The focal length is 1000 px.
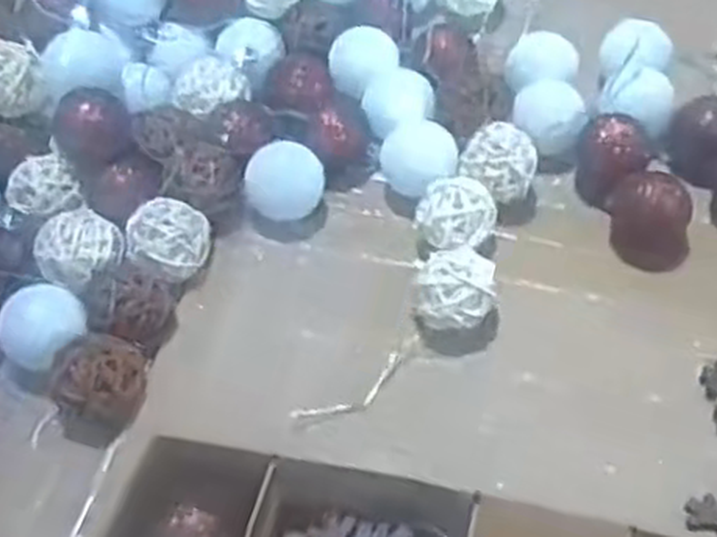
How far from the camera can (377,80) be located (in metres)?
0.519

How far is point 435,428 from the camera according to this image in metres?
0.431

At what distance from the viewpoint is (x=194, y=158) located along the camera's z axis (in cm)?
49.1

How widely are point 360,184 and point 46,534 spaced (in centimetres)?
21.8

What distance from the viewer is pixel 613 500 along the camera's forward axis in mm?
407

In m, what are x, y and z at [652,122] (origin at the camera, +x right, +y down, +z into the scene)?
(0.149, -0.074, 0.505)

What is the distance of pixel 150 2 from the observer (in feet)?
1.799

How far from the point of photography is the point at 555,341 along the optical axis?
459 mm

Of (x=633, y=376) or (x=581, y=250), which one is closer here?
(x=633, y=376)

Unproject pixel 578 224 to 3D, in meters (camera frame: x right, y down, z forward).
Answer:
(0.111, -0.022, 0.501)

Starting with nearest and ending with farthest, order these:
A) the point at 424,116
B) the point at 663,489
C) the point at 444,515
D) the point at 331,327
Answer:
the point at 444,515 → the point at 663,489 → the point at 331,327 → the point at 424,116

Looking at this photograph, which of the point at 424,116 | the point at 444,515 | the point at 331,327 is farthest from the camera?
the point at 424,116

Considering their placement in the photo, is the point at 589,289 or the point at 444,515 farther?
the point at 589,289

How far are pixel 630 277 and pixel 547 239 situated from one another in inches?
1.75

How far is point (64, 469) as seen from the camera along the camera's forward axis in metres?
0.432

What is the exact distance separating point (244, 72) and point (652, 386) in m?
0.267

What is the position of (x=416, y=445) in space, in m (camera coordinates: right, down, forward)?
(0.025, 0.076, 0.425)

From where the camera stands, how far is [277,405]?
436 mm

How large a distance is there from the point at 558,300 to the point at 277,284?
5.28 inches

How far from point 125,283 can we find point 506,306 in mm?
175

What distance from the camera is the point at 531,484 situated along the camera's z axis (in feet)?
1.353

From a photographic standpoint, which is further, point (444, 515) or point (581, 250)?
point (581, 250)

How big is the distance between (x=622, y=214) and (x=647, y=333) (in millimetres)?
62
